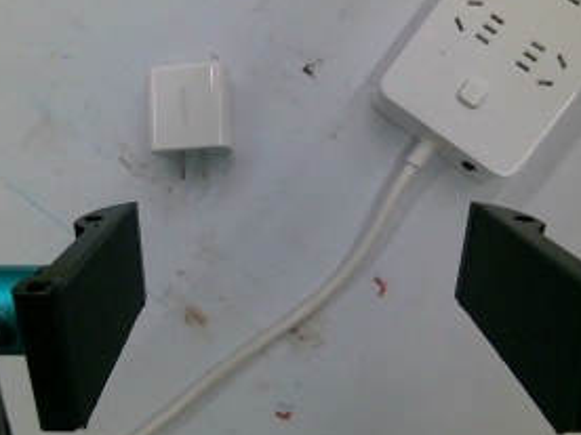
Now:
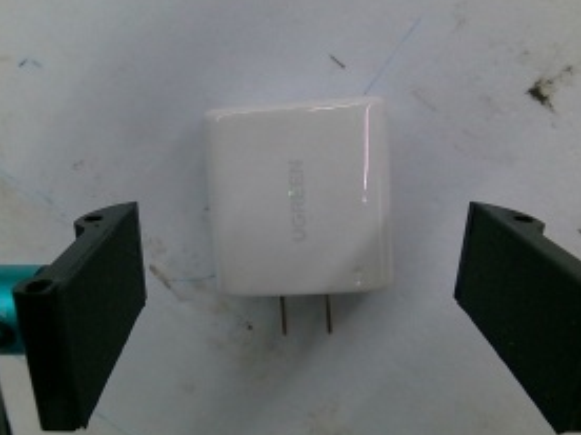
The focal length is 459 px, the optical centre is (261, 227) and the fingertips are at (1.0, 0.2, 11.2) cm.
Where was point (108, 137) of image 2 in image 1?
[103, 91]
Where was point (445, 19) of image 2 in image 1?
[263, 38]
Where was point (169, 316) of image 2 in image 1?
[128, 185]
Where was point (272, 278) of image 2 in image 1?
[174, 142]
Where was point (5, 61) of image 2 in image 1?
[56, 56]
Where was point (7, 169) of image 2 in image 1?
[51, 108]
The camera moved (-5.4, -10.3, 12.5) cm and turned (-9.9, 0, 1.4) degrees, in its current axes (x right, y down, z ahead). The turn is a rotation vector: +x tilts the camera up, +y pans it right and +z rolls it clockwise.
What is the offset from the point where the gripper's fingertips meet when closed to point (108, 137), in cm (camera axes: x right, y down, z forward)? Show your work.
Same point in image 1: (103, 91)
Lens distortion: small
Without the rotation = (103, 91) rotated by (9.9, 0, -1.4) degrees = (87, 3)
Parallax in y = 3 - 137 = -134 px
Pixels from centre = 3 - 227 = -224 px
Depth = (focal length * move down - pixels from centre * move ahead) / parallax = (459 * (-10.3) - (-224) * 12.5) / (-134) = (-4727.7 - (-2800)) / (-134) = -1927.7 / (-134) = 14.4 cm
Right of the camera = (x - centre x) * depth / focal length = (108 - 261) * 14.4 / 459 = -4.8 cm
Down from the camera = (y - centre y) * depth / focal length = (137 - 227) * 14.4 / 459 = -2.8 cm
From the fingertips = (right, down, depth) - fingertips = (-4.8, -2.8, 14.4) - (1.0, 0.2, 11.2) = (-5.8, -3.0, 3.2) cm
Is that point where the fingertips would close? no
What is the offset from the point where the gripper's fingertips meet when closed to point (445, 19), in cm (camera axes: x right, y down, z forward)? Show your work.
Same point in image 1: (263, 38)
Lens distortion: small
Without the rotation = (263, 38) rotated by (9.9, 0, -1.4) degrees = (257, -63)
Parallax in x = 257 - 445 = -188 px
Pixels from centre = 257 - 261 = -4 px
Depth = (focal length * move right - pixels from centre * move ahead) / parallax = (459 * (-5.4) - (-4) * 12.5) / (-188) = (-2478.6 - (-50)) / (-188) = -2428.6 / (-188) = 12.9 cm
Right of the camera = (x - centre x) * depth / focal length = (445 - 261) * 12.9 / 459 = 5.2 cm
Down from the camera = (y - centre y) * depth / focal length = (19 - 227) * 12.9 / 459 = -5.8 cm
From the fingertips = (right, down, depth) - fingertips = (5.2, -5.8, 12.9) - (1.0, 0.2, 11.2) = (4.2, -6.0, 1.7) cm
Is that point where the fingertips would close? no
